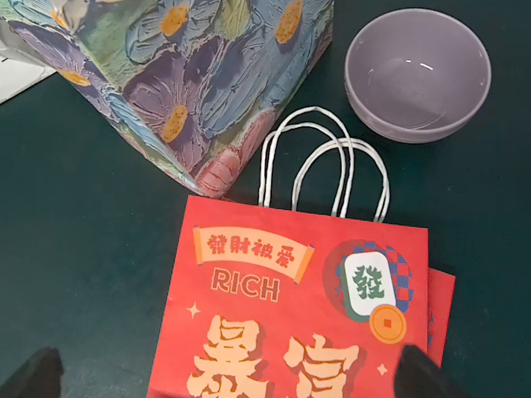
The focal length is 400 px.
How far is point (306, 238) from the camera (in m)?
0.360
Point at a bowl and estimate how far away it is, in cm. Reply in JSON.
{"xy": [417, 66], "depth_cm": 39.3}
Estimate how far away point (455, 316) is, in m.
0.329
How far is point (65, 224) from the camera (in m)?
0.423
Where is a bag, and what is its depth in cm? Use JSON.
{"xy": [189, 32], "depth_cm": 23.1}
